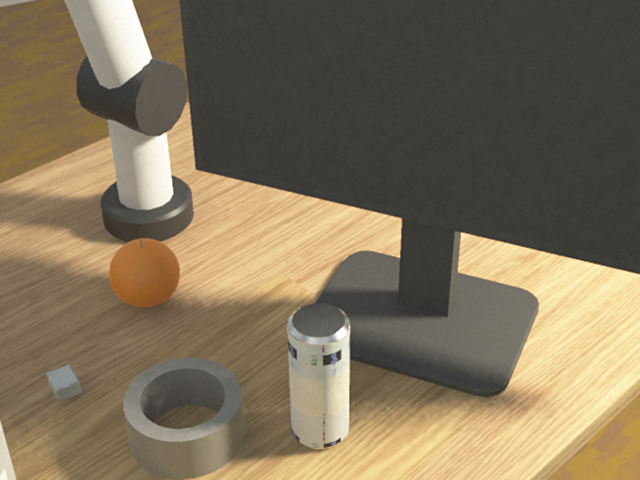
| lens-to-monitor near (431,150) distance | 0.946 m |
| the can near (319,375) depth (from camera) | 0.873 m |
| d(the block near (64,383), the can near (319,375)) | 0.268 m |
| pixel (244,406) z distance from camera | 0.976 m |
